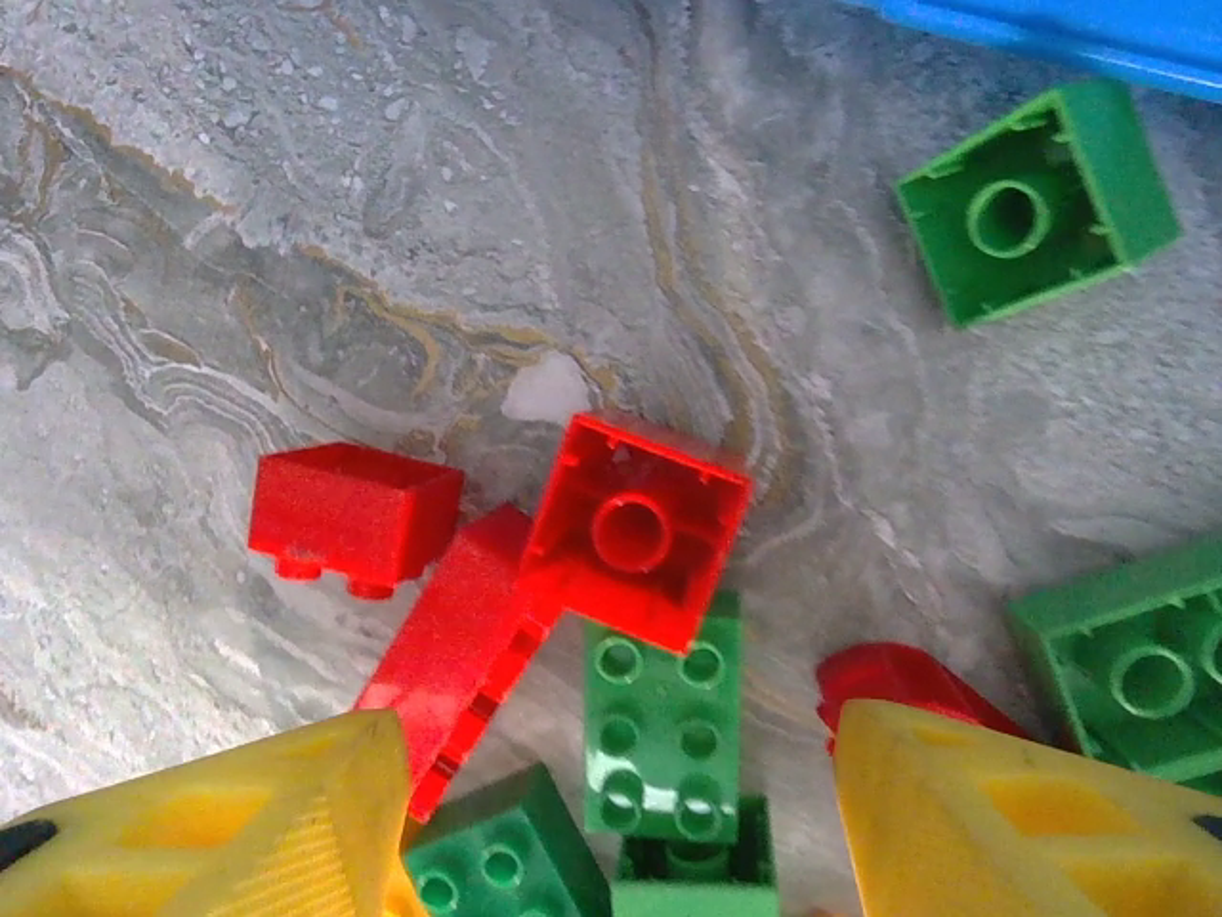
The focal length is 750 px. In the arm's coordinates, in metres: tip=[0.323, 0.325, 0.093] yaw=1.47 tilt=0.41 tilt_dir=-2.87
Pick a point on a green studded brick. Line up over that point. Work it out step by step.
Green studded brick: at (661, 715)
Where the gripper would land: (651, 657)
Error right in the image ≈ -0.001 m
Error up in the image ≈ -0.019 m
Image right, in the arm's axes = (cos(yaw), sin(yaw)) = (cos(1.47), sin(1.47)) = (0.101, 0.995)
Image up, in the arm's axes = (-sin(yaw), cos(yaw)) = (-0.995, 0.101)
Move = error right × image right + error up × image up = -0.001 × (0.101, 0.995) + (-0.019) × (-0.995, 0.101) = (0.019, -0.003) m
Target = tip + move = (0.323, 0.325) + (0.019, -0.003) = (0.342, 0.322) m
Length of the move = √(0.019² + (-0.003)²) = 0.019 m
Lined up before moving (within 0.02 m)? 0.019 < 0.02, so yes
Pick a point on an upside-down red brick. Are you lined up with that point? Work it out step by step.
Upside-down red brick: at (636, 530)
Where the gripper would land: (651, 657)
Error right in the image ≈ -0.003 m
Error up in the image ≈ 0.021 m
Image right, in the arm's axes = (cos(yaw), sin(yaw)) = (cos(1.47), sin(1.47)) = (0.101, 0.995)
Image up, in the arm's axes = (-sin(yaw), cos(yaw)) = (-0.995, 0.101)
Move = error right × image right + error up × image up = -0.003 × (0.101, 0.995) + 0.021 × (-0.995, 0.101) = (-0.021, -0.001) m
Target = tip + move = (0.323, 0.325) + (-0.021, -0.001) = (0.302, 0.324) m
Length of the move = √((-0.021)² + (-0.001)²) = 0.021 m
Lined up (within 0.02 m)? 0.021 ≥ 0.02, so no
